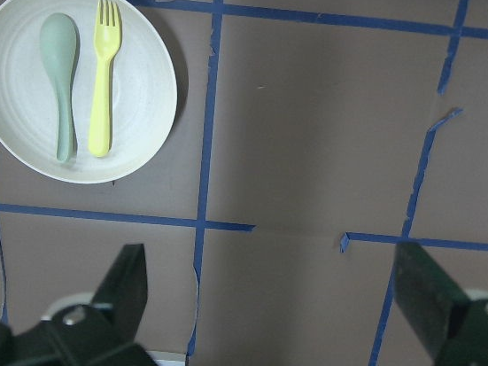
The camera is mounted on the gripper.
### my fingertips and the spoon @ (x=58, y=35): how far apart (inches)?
About 13.9 inches

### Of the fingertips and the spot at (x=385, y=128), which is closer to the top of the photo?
The spot at (x=385, y=128)

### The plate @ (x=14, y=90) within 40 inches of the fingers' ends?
Yes

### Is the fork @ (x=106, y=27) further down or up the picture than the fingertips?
Up

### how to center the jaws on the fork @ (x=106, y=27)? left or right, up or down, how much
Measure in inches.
Left by 5.8 inches; up by 4.2 inches

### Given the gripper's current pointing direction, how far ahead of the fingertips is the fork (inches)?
About 10.6 inches

